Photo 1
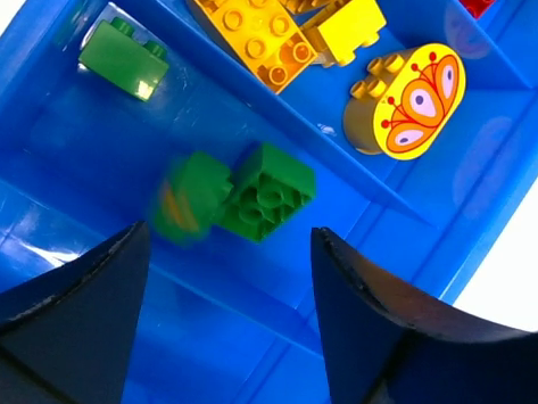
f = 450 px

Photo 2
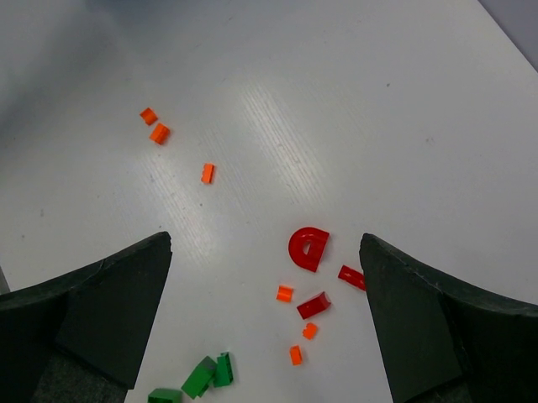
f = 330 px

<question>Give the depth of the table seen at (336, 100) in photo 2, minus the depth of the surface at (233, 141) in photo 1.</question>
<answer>174 millimeters</answer>
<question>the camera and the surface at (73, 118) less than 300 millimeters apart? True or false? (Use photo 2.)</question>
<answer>false</answer>
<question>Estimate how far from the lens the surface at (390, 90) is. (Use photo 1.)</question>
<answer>~219 millimeters</answer>
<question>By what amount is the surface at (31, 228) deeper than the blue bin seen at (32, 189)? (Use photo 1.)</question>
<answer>~48 millimeters</answer>
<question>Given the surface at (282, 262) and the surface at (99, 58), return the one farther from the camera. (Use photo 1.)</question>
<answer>the surface at (282, 262)</answer>
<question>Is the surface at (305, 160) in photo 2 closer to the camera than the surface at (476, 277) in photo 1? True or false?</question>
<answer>false</answer>
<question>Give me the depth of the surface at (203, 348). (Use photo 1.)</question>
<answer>~255 millimeters</answer>
